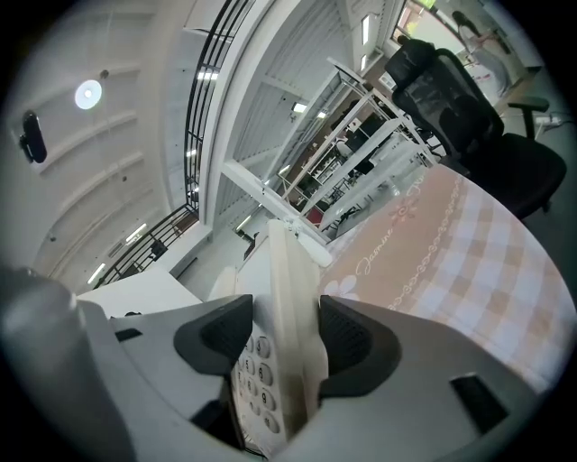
Q1. which one is more distant the point at column 170, row 201 or the point at column 166, row 188
A1. The point at column 170, row 201.

Q2. Estimate the distance between the camera and the point at column 236, row 182. Round it. Don't use digits.
A2. Two hundred twenty-seven centimetres.

Q3. If you measured straight from the point at column 166, row 188 to the point at column 177, row 281 with a ruler, what would you get? Round it. Don't use digits.
A3. Four hundred fifty centimetres.

Q4. Along the viewing direction, how far away is the point at column 240, row 208? Round it. Don't use digits.
A4. Five hundred thirty centimetres.

Q5. Estimate depth: the point at column 319, row 106. Round it. Don't use digits.
A5. One hundred forty-seven centimetres.

Q6. As seen in the photo, which lies farther from the camera: the point at column 171, row 226 or the point at column 177, row 281?
A6. The point at column 171, row 226.

